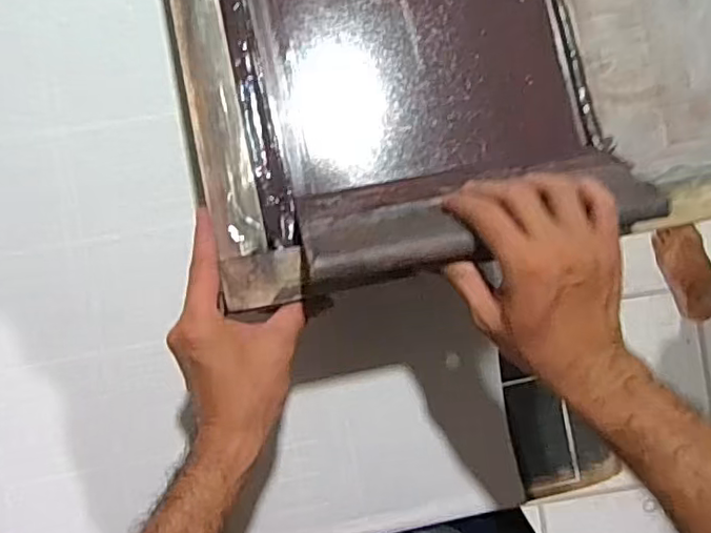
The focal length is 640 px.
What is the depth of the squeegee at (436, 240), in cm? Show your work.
Opposite edges: (303, 259), (656, 186)
Real span: about 25.8 cm
Span in pixels = sqrt((656 - 303)^2 + (259 - 186)^2) = 360 px
Depth = focal length * real span / span in pixels = 640 * 25.8 / 360 = 45.9 cm
